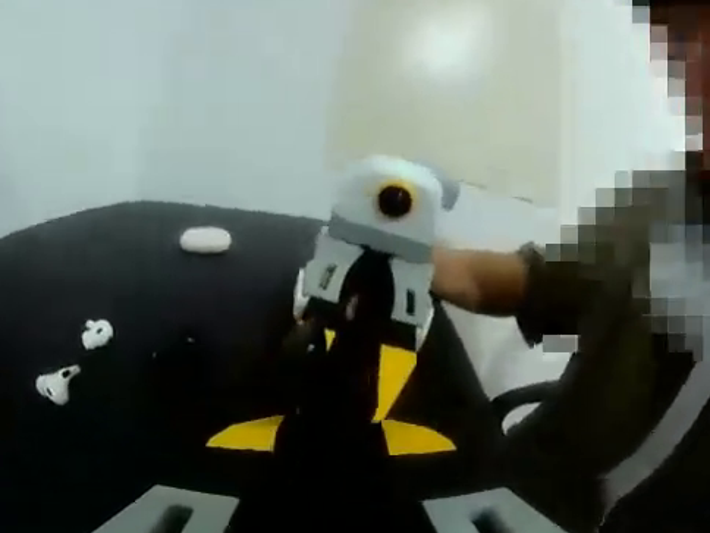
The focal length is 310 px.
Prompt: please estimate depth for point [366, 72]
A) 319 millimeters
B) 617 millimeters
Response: B

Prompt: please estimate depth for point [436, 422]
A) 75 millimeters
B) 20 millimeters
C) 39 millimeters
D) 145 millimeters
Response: D

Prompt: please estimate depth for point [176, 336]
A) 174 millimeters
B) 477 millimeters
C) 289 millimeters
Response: A

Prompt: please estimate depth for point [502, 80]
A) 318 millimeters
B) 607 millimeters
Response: B

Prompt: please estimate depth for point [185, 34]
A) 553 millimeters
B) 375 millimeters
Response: A

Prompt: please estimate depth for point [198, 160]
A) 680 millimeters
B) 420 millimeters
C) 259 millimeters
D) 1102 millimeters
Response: A

